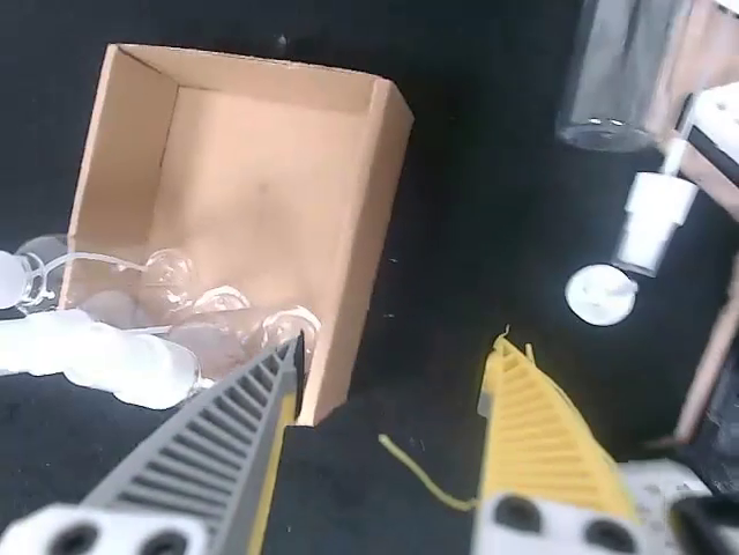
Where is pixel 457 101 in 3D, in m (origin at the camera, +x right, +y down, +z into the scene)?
(0.053, -0.088, 0.274)

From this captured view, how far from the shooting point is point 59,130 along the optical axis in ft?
1.23

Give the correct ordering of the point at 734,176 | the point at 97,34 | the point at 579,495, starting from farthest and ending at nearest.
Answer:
1. the point at 97,34
2. the point at 734,176
3. the point at 579,495

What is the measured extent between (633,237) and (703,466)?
10.5 cm

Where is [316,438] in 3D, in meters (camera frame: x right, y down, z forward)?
(-0.022, 0.094, 0.294)

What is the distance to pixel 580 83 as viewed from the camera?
0.23 meters

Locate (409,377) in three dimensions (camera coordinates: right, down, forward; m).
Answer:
(0.028, 0.057, 0.277)

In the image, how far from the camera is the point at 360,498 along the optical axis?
284mm

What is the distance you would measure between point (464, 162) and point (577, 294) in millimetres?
87

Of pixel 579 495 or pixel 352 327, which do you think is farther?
pixel 352 327

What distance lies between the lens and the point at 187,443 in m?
0.09

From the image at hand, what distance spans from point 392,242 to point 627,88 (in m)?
0.13

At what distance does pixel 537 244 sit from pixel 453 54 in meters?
0.11

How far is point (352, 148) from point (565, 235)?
0.12 meters

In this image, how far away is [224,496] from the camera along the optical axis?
84 mm

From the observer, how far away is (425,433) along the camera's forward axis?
27.3 centimetres

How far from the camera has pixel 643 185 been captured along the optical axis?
0.769ft

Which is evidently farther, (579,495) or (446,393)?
(446,393)

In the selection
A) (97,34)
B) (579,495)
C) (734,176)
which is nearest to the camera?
(579,495)

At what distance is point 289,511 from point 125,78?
0.26 m

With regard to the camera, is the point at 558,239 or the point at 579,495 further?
the point at 558,239

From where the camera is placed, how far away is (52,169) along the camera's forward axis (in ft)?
1.24

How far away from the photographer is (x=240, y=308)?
319 millimetres
